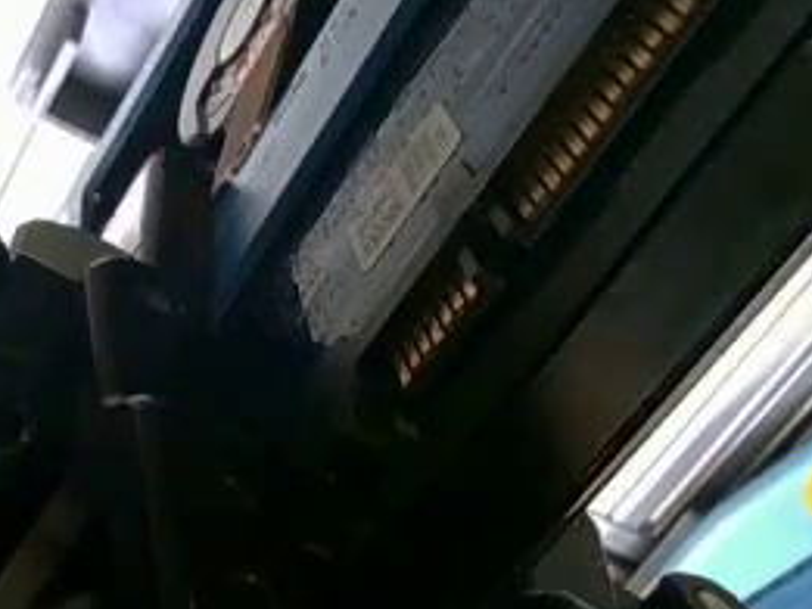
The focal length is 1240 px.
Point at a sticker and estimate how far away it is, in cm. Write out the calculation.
Location: (387, 200)
Endpoints: (352, 251), (447, 116)
Apparent span = sqrt((447 - 352)^2 + (251 - 116)^2) = 165 px
Physical span ≈ 1.5 cm
Distance = focal length * physical span / apparent span = 1240 * 1.5 / 165 = 11.3 cm
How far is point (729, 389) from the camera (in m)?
0.539
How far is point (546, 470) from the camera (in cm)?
10.1
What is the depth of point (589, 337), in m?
0.097
